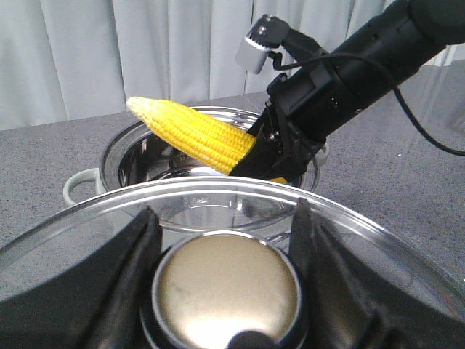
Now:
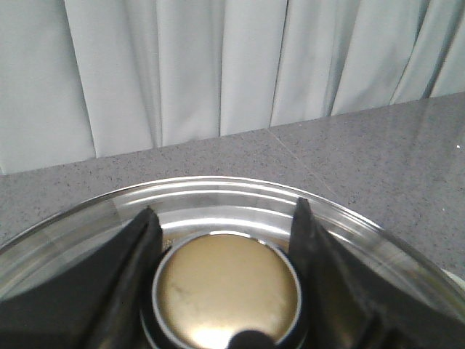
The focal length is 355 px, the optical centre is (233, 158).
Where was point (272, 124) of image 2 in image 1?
[245, 92]
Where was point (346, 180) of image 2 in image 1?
hidden
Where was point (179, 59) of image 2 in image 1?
[181, 44]
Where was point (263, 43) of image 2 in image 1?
[237, 34]
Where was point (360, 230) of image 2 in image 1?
moved
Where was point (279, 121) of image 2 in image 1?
[251, 90]
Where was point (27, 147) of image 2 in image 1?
[84, 103]
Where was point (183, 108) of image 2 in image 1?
[184, 79]
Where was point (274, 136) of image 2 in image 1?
[247, 99]
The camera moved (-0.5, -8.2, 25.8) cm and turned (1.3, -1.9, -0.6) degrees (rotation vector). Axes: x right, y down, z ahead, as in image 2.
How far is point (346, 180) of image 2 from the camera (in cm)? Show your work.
Same point in image 1: hidden, so can't triangulate
Depth ~ 49.0 cm
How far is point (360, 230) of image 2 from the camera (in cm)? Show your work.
Same point in image 1: it moved, so can't triangulate
Depth ~ 16.9 cm
